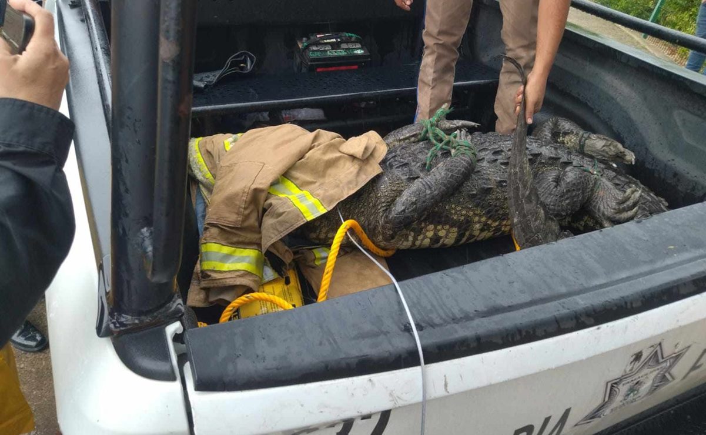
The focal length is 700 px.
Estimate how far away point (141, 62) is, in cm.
100.3
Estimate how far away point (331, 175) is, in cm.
202.8
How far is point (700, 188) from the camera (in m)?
1.972
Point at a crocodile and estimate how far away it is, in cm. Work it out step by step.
Pixel: (487, 190)
Endpoints: (303, 227), (661, 198)
Apparent size = sqrt((661 - 303)**2 + (227 - 198)**2) = 359 px
Actual size ~ 113.2 cm
Distance = focal length * actual size / apparent size = 700 * 113.2 / 359 = 220.7 cm
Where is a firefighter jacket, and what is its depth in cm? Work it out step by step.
Pixel: (270, 195)
Endpoints: (192, 287), (371, 131)
Apparent size = sqrt((371 - 192)**2 + (287 - 131)**2) = 237 px
Actual size ~ 65.5 cm
Distance = focal length * actual size / apparent size = 700 * 65.5 / 237 = 193.5 cm
